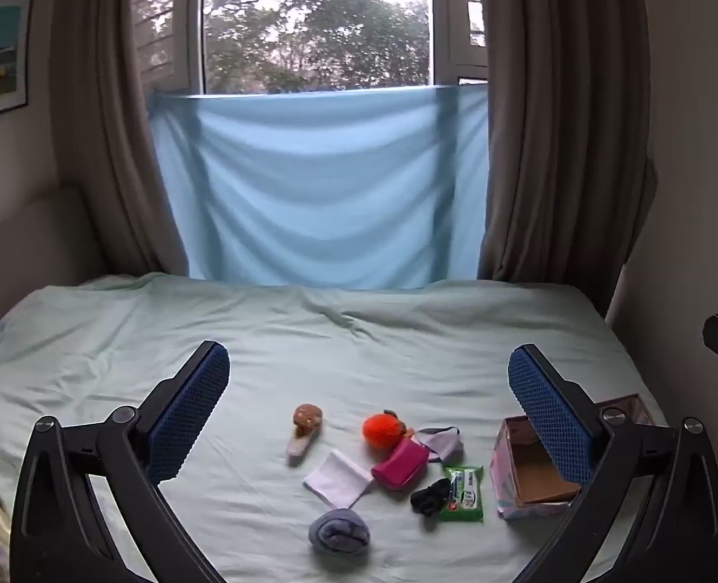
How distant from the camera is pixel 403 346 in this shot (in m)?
0.843

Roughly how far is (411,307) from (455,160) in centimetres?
52.9

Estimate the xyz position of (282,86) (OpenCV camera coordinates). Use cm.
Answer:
(-27.3, -70.1, 97.2)

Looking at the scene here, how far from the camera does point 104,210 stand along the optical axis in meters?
1.013

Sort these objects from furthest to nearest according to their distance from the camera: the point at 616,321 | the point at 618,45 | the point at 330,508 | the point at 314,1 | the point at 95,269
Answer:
the point at 95,269 > the point at 616,321 > the point at 314,1 > the point at 618,45 > the point at 330,508

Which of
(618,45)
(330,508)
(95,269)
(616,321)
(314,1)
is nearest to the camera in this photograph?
(330,508)

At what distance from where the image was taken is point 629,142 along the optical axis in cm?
70.9

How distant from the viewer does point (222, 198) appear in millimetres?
1182

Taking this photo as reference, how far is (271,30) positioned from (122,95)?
58.7 centimetres

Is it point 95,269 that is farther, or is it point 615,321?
point 95,269

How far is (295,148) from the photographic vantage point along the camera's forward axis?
105.8 centimetres

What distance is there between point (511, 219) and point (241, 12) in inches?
46.58

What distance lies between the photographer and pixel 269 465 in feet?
1.894

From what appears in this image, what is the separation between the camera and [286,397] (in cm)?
72.2

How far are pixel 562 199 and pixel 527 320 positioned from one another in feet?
1.331

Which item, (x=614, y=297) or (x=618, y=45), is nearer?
(x=618, y=45)

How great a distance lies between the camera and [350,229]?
1.199 m

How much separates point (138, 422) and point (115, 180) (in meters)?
1.310

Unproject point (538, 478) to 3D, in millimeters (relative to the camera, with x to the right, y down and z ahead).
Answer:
(327, 365, 488)

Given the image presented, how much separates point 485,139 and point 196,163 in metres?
1.065

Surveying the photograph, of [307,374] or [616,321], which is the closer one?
[307,374]

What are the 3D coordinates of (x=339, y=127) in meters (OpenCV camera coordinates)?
(-0.070, -0.541, 1.009)

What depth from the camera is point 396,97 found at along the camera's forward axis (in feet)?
3.077
